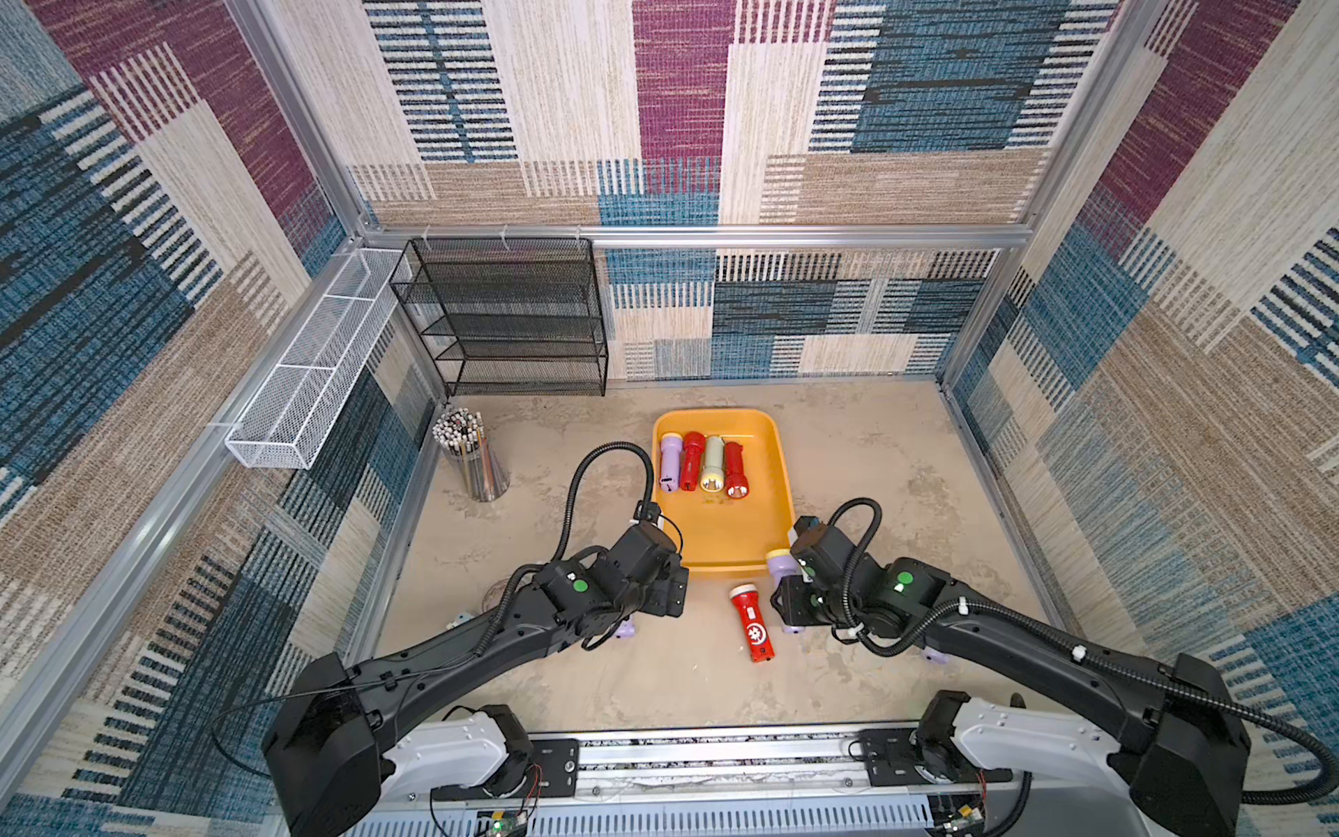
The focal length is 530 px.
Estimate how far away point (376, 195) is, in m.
0.91
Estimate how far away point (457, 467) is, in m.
0.96
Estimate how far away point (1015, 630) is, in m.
0.49
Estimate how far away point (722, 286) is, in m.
1.08
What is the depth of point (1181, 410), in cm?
68.7
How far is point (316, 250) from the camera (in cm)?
85.5
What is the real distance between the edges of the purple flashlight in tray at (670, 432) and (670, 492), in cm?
13.1
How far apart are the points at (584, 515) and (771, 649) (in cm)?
41.4
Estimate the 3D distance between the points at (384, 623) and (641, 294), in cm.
77.1
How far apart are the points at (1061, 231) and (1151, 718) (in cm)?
79.3
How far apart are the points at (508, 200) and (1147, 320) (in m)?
0.99
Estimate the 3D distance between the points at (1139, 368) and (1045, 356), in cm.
19.7
